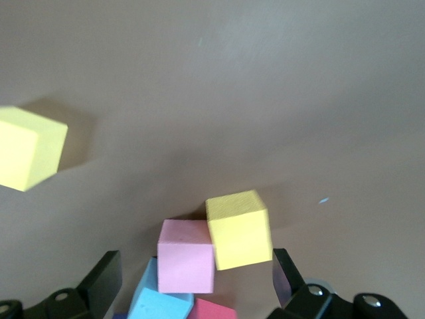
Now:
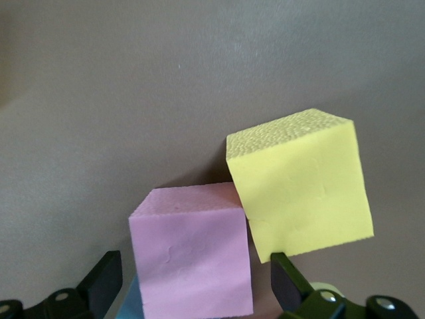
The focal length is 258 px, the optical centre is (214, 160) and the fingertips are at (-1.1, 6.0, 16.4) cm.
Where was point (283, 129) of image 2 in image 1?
[236, 205]
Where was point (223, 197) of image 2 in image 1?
[201, 234]
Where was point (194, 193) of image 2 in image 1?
[188, 227]
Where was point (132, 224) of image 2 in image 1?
[158, 248]
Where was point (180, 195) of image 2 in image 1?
[181, 227]
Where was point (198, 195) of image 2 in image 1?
[191, 230]
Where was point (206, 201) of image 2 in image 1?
[196, 236]
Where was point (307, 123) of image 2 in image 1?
[247, 204]
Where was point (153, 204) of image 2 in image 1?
[168, 234]
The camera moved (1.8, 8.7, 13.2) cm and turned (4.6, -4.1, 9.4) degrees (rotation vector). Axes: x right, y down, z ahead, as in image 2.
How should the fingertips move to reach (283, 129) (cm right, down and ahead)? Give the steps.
In image 1: (236, 205)
Lens distortion: small
Corrected for the turn = (236, 205) rotated by (-4.6, 4.1, -9.4) degrees = (264, 221)
Disparity in y = 221 - 129 = 92 px
Pixels from centre = 221 - 160 = 61 px
Depth = (focal length * move down - pixels from centre * move ahead) / disparity = (258 * 8.7 - 61 * 13.2) / 92 = (2244.6 - 805.2) / 92 = 1439.4 / 92 = 15.6 cm
Right of the camera = (x - centre x) * depth / focal length = (283 - 214) * 15.6 / 258 = 4.2 cm
Down from the camera = (y - centre y) * depth / focal length = (129 - 160) * 15.6 / 258 = -1.9 cm
From the fingertips = (right, down, depth) - fingertips = (4.2, -1.9, 15.6) - (-1.1, 6.0, 16.4) = (5.3, -7.9, -0.8) cm
If I closed now, would that point be between the fingertips? no
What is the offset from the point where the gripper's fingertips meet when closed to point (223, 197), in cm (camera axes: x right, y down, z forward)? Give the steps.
In image 1: (201, 234)
Lens distortion: small
Corrected for the turn = (201, 234) rotated by (-4.6, 4.1, -9.4) degrees = (234, 257)
Disparity in y = 257 - 197 = 60 px
Pixels from centre = 257 - 160 = 97 px
Depth = (focal length * move down - pixels from centre * move ahead) / disparity = (258 * 8.7 - 97 * 13.2) / 60 = (2244.6 - 1280.4) / 60 = 964.2 / 60 = 16.1 cm
Right of the camera = (x - centre x) * depth / focal length = (223 - 214) * 16.1 / 258 = 0.6 cm
Down from the camera = (y - centre y) * depth / focal length = (197 - 160) * 16.1 / 258 = 2.3 cm
From the fingertips = (right, down, depth) - fingertips = (0.6, 2.3, 16.1) - (-1.1, 6.0, 16.4) = (1.7, -3.7, -0.3) cm
If I closed now, would that point be between the fingertips? no
